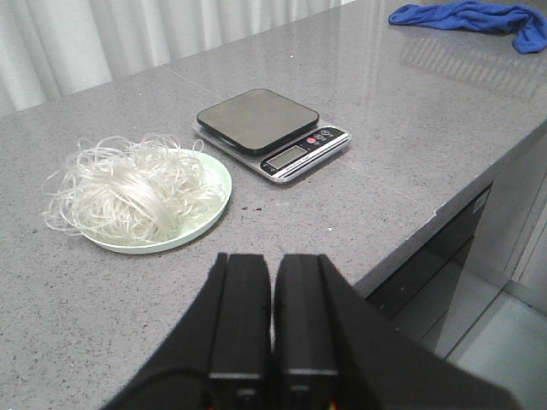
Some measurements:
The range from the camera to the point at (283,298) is 9.7 cm.
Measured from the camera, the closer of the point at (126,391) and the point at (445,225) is the point at (126,391).
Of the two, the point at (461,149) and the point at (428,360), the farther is the point at (461,149).
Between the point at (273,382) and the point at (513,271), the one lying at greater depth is the point at (513,271).
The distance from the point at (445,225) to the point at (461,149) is 11.2 cm.
